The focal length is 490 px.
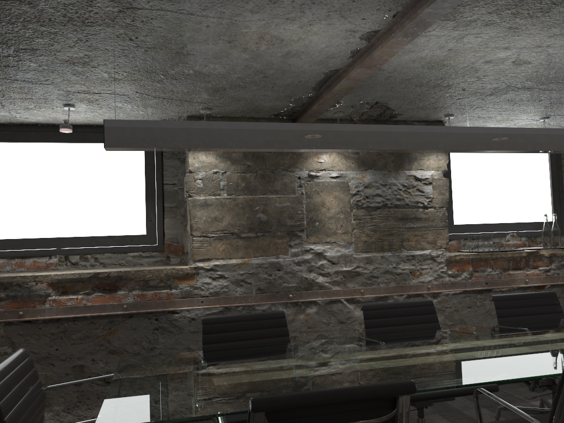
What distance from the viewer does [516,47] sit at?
95.0 inches

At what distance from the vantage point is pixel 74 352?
3.22 meters

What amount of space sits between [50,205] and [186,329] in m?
1.38

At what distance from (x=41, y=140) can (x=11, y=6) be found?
1.95 m

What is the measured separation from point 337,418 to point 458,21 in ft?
5.50

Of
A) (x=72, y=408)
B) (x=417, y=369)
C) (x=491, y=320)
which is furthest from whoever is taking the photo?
(x=491, y=320)

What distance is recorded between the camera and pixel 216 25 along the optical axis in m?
2.05

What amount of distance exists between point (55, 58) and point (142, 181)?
1.53 m

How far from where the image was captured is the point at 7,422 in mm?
1580

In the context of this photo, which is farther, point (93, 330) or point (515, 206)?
point (515, 206)

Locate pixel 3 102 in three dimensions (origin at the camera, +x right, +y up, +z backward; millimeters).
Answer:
(-1727, 677, -3023)

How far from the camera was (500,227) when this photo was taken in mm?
4461

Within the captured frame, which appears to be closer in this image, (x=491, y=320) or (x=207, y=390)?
(x=207, y=390)

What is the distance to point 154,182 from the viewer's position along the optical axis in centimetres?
378

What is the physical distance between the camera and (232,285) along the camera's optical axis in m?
3.50

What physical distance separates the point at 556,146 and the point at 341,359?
1473mm

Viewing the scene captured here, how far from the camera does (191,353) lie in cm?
236

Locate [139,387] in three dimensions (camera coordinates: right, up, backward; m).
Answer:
(-0.54, -0.66, -1.84)

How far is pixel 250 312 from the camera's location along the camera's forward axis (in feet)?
11.6

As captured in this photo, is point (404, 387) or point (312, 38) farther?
point (312, 38)

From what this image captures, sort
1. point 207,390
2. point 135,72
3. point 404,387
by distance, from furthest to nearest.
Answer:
1. point 135,72
2. point 207,390
3. point 404,387

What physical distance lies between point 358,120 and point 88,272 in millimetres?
2262

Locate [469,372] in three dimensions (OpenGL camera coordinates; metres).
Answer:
(0.72, -0.62, -1.88)
